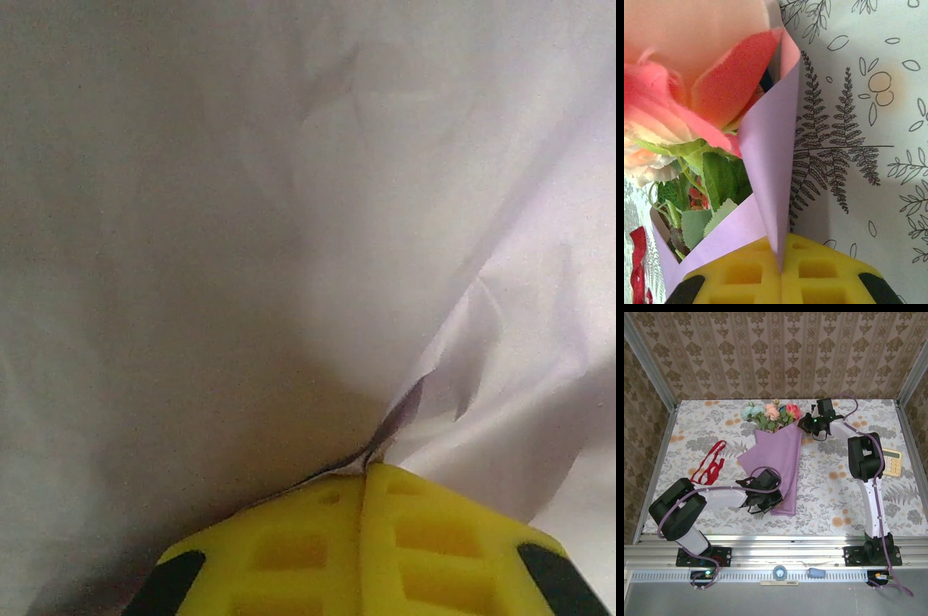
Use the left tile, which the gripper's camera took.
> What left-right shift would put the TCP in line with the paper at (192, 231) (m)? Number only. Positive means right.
-0.019
